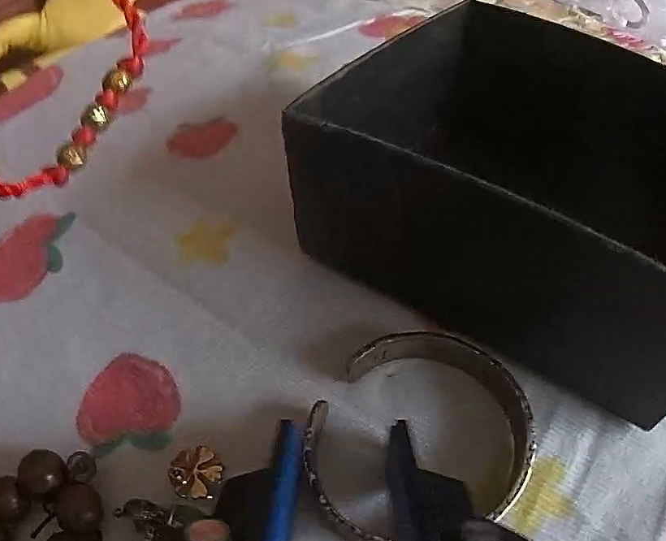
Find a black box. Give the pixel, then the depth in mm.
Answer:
[517, 254], 111 mm

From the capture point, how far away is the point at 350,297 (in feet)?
0.520

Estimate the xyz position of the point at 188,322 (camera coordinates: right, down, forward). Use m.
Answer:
(-0.047, 0.016, 0.155)

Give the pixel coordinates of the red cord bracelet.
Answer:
(22,75)

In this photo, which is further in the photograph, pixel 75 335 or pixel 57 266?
pixel 57 266

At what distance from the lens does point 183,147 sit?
222mm

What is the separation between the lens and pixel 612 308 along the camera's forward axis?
102 mm

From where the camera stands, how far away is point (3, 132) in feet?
0.855

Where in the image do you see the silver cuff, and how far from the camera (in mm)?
(509, 408), 128 mm

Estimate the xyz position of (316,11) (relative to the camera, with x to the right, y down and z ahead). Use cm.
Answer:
(-1.3, -18.9, 33.1)

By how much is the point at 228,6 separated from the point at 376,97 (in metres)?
0.274

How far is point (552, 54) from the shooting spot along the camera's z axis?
18.2 cm

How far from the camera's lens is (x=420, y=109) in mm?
187

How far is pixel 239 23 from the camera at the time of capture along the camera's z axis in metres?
0.328

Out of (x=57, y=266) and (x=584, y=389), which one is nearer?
(x=584, y=389)

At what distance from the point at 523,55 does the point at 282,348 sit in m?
0.156

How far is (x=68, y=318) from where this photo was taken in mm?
159

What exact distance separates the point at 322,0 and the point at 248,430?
334 mm

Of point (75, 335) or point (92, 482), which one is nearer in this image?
point (92, 482)

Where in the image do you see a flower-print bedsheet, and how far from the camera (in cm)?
(201, 303), 16.0 cm

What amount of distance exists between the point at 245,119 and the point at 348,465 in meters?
0.173
